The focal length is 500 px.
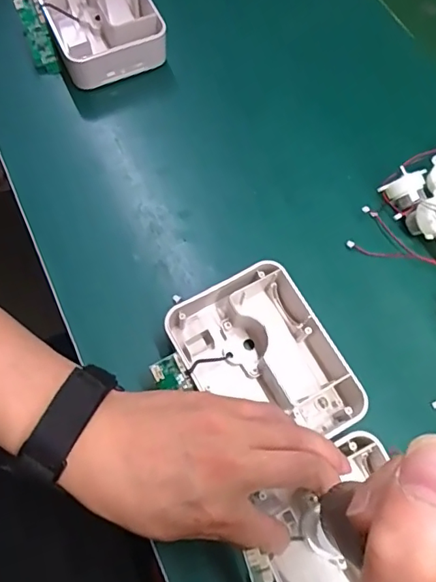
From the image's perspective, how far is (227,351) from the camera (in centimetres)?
38.9

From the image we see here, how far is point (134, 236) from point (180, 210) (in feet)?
0.154

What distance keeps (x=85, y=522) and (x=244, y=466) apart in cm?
23.5

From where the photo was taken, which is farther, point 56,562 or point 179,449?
point 56,562

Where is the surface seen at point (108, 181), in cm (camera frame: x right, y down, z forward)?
(-9.7, -9.7, 43.7)

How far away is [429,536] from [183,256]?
1.065 ft

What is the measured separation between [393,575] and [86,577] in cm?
39.3

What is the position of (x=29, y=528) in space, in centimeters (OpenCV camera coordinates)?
(-16.0, 20.0, 43.7)

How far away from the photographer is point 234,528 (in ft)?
0.920

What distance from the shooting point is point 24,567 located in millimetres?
430

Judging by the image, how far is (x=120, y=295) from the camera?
406mm

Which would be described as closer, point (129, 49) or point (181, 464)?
point (181, 464)

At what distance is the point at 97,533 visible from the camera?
0.447 meters

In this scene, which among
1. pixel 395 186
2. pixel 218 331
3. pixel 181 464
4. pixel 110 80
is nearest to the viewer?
pixel 181 464

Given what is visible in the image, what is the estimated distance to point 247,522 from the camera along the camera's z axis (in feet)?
0.929

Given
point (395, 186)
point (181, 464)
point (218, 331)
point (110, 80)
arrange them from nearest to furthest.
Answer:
point (181, 464) < point (218, 331) < point (395, 186) < point (110, 80)

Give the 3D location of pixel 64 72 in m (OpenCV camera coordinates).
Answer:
(-0.149, -0.212, 0.468)

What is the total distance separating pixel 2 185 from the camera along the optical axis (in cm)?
122.0

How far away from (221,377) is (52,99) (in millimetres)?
316

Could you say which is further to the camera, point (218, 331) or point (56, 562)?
point (56, 562)

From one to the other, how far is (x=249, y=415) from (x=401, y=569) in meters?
0.184

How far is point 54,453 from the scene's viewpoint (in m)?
0.276

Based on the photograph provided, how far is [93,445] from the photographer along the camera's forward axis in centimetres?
27.9
